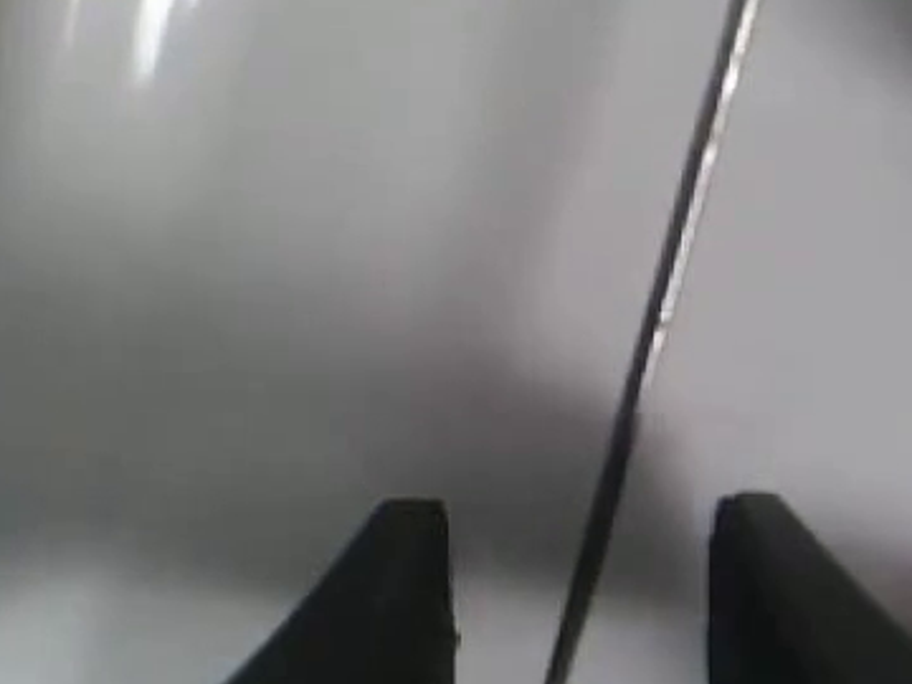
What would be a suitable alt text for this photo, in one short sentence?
A thin, dark, shiny rod slants across a blurry grey background above two black gripper fingers.
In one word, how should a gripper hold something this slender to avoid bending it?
Gently
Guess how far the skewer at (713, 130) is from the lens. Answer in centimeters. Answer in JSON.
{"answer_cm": 12.0}
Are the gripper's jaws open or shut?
Open, with a gap between
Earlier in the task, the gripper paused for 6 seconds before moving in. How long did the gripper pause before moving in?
The gripper paused for 6 seconds.
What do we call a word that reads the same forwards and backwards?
A palindrome
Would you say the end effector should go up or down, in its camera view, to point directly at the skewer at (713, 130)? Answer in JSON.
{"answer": "up"}
